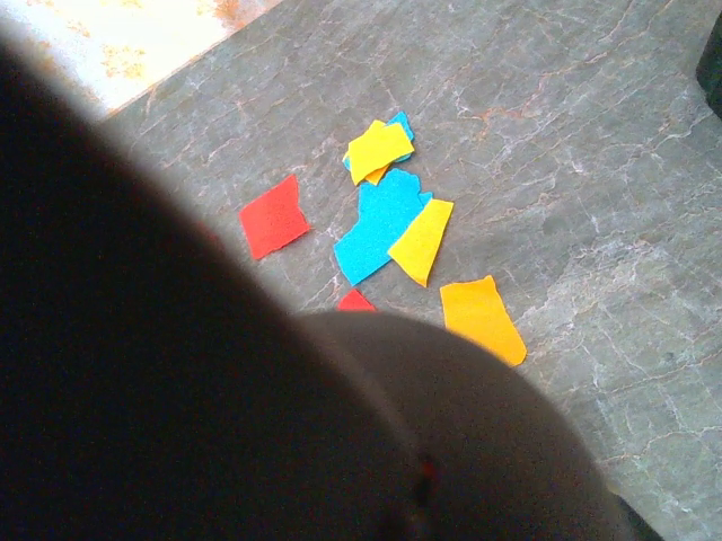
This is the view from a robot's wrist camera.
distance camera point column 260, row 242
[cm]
Point column 260, row 242 has a depth from the camera of 39.8 cm.
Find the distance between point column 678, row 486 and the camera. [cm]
The z-distance from the camera to point column 678, row 486 is 22.9 cm.
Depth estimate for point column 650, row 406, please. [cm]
Relative to the camera, point column 650, row 406 sits at a depth of 24.4 cm.
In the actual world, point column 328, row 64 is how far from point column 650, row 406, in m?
Measured in 3D, the distance from point column 328, row 64 to point column 650, row 406 is 0.382 m.
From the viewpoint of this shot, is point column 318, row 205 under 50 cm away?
Yes.
